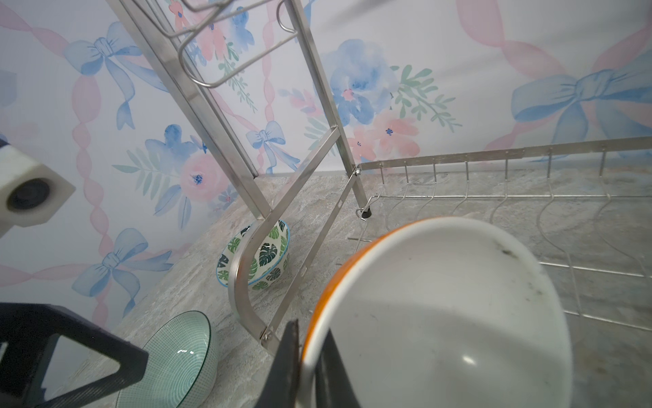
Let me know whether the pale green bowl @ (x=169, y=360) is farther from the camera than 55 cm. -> no
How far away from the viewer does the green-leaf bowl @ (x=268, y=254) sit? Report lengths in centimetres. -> Roughly 38.7 cm from the viewpoint.
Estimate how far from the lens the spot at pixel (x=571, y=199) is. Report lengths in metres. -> About 0.259 m from the camera.
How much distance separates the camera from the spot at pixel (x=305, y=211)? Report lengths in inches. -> 17.9 in or so.
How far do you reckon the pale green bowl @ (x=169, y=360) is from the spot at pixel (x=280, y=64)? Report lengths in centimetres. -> Close to 49.1 cm.
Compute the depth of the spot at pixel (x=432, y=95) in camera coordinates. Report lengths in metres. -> Somewhere near 0.356 m.
